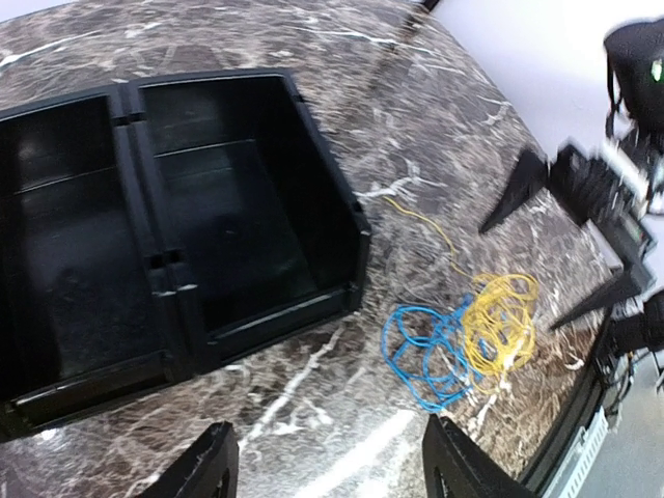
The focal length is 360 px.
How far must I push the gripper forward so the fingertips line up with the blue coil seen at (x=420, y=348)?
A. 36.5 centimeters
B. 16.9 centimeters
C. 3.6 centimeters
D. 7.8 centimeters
B.
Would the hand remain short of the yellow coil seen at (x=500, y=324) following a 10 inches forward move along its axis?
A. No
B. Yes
A.
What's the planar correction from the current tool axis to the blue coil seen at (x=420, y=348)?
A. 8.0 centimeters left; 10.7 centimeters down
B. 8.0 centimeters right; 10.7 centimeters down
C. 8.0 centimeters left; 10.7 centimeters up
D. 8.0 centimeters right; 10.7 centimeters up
B.
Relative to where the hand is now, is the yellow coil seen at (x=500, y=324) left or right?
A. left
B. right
B.
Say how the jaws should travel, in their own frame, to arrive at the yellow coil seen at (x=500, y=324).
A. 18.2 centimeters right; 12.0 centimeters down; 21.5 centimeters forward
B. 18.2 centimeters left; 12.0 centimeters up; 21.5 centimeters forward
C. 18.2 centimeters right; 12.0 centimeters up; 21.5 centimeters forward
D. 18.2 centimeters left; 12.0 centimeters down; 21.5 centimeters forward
A.
